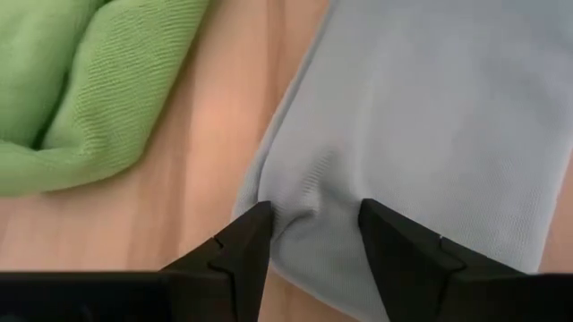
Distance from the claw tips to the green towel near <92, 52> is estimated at 10.9 centimeters.
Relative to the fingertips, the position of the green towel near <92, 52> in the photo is higher.
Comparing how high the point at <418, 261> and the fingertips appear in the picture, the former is lower.
